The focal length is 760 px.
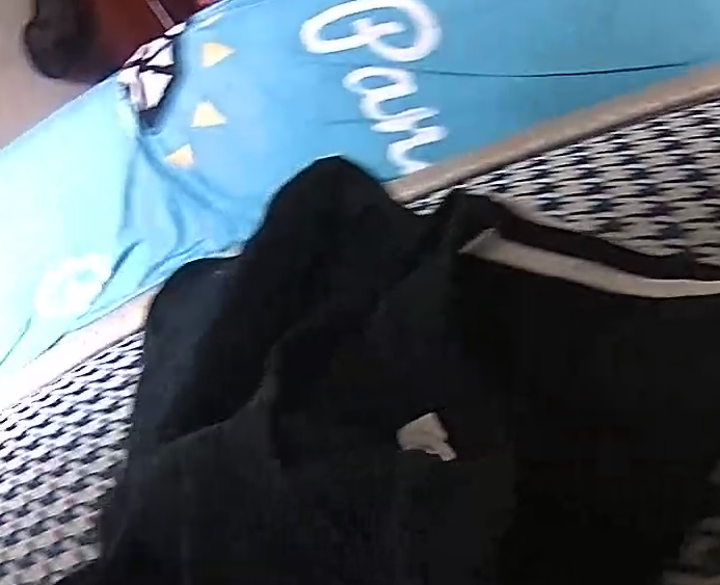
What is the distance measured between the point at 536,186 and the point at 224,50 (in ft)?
0.808

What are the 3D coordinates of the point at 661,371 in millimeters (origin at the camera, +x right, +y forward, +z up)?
(75, 183, -18)

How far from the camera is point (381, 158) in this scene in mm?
515

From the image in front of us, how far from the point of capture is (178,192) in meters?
0.544

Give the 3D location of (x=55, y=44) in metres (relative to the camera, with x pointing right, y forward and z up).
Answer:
(-0.742, 1.741, 0.638)

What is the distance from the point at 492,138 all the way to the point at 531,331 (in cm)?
33.9

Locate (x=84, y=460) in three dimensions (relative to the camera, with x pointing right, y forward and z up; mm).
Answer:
(-156, 410, -88)

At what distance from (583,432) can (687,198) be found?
0.661 ft

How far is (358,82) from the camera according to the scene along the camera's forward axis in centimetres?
50.8

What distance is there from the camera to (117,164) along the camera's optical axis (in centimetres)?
55.0

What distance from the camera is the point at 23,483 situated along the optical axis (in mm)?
432

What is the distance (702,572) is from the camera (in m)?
0.175

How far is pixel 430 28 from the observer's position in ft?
1.614

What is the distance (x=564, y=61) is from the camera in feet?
1.568

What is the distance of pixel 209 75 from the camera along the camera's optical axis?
1.732 feet

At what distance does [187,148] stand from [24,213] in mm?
152
